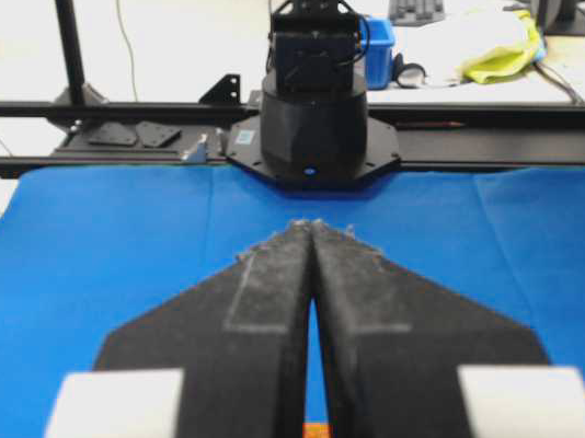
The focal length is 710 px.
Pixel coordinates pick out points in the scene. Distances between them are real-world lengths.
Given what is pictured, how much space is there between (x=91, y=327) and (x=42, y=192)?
0.704 ft

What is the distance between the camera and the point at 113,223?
63.6 centimetres

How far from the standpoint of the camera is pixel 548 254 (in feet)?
1.906

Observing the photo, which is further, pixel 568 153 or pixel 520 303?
pixel 568 153

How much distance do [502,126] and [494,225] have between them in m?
0.209

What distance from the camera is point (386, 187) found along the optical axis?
672 mm

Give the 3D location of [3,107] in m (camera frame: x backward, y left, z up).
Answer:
(-0.872, 0.353, 0.136)

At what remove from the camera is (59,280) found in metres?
0.569

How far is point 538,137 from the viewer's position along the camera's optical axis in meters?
0.764

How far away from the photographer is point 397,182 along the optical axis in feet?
2.232

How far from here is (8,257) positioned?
59.7 centimetres

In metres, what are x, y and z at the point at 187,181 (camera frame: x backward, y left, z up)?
(-0.696, 0.102, 0.037)

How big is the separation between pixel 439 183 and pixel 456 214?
0.177 ft

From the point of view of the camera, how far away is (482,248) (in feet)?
1.935

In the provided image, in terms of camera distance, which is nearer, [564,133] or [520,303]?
[520,303]

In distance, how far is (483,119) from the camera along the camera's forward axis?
788mm

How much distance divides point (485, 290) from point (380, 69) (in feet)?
1.737

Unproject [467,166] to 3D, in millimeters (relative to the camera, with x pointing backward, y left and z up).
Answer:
(-706, -173, 52)

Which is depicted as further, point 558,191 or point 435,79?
point 435,79

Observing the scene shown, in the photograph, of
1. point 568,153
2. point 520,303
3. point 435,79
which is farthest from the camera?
point 435,79

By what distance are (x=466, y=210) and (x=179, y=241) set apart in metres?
0.256

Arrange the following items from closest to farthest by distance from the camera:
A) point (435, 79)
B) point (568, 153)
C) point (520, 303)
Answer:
point (520, 303) → point (568, 153) → point (435, 79)

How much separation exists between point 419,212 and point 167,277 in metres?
0.229
